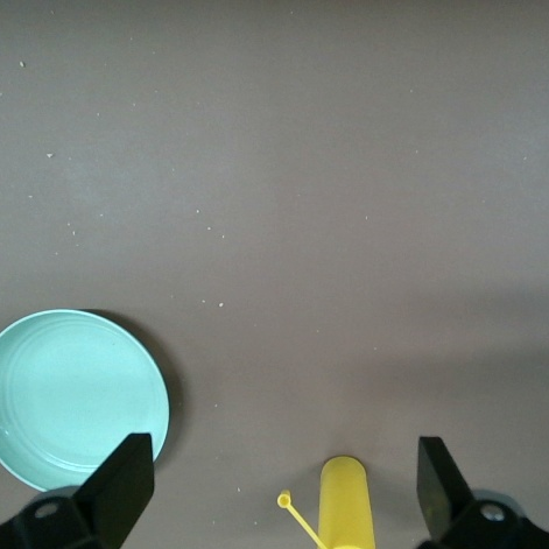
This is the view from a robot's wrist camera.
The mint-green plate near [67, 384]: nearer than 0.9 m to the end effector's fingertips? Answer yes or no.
yes

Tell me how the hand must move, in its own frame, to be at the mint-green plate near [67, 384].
0.251 m to the left, 0.082 m down and 0.299 m forward

